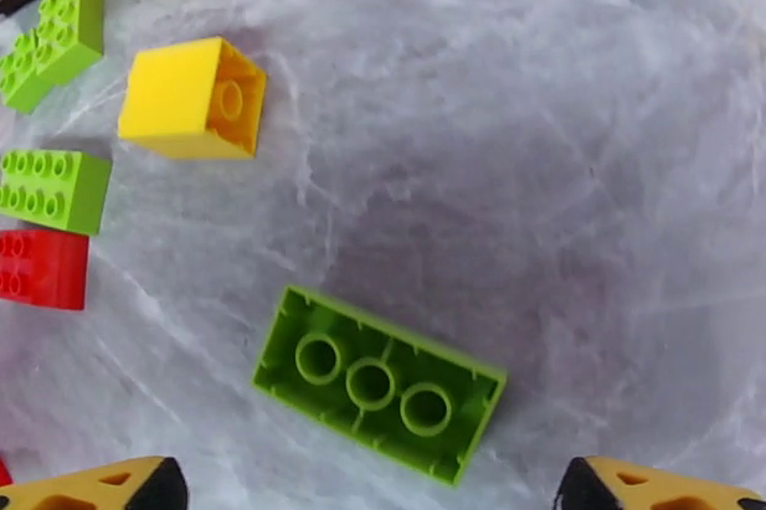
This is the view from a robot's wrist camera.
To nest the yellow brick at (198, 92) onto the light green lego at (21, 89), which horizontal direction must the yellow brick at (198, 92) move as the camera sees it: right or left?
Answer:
Left.
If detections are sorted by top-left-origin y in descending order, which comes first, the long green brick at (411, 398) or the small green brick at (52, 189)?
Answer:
The long green brick.
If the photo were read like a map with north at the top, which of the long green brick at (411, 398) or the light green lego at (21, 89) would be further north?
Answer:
The light green lego.
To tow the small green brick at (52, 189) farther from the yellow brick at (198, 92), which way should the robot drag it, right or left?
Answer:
Left.
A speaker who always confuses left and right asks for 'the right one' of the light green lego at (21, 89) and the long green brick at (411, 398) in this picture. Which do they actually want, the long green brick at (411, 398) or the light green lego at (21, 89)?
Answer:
The light green lego.
